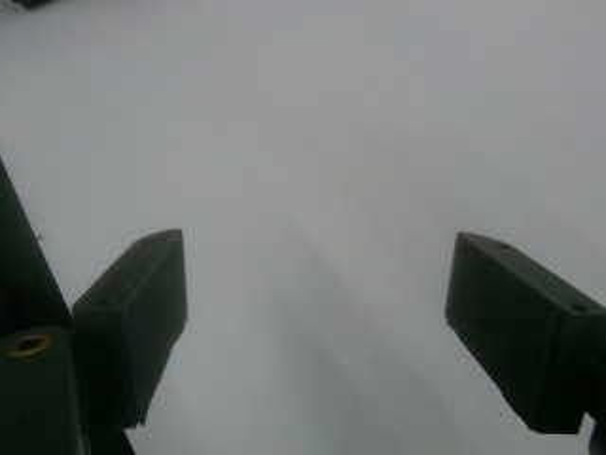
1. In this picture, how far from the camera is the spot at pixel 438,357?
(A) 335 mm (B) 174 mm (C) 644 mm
B
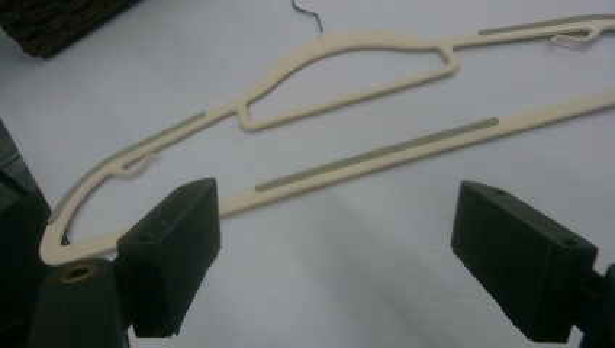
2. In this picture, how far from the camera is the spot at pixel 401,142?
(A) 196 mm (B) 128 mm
A
